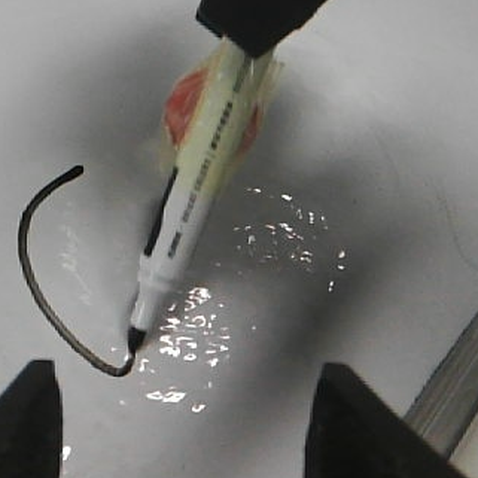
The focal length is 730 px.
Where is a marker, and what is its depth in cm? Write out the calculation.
Pixel: (236, 73)
Edge pixels: (135, 351), (244, 51)
Span in pixels = sqrt((244 - 135)^2 + (351 - 51)^2) = 319 px
Physical span ≈ 9.8 cm
Depth = focal length * physical span / span in pixels = 730 * 9.8 / 319 = 22.4 cm
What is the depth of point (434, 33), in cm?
40.5
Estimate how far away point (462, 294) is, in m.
0.319
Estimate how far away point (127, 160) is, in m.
0.260
